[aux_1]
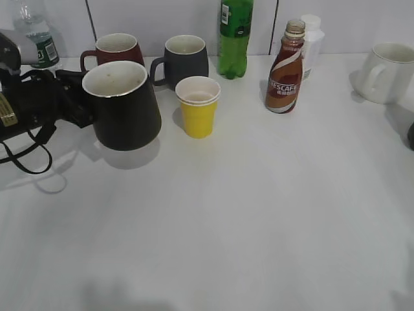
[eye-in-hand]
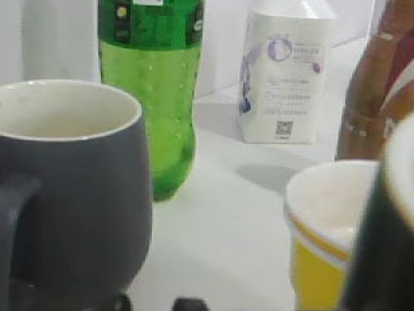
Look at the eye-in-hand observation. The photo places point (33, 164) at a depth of 256 mm.
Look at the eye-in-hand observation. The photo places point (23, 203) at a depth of 244 mm.
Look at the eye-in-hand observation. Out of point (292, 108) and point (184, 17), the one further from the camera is point (292, 108).
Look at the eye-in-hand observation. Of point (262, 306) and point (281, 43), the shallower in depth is point (262, 306).
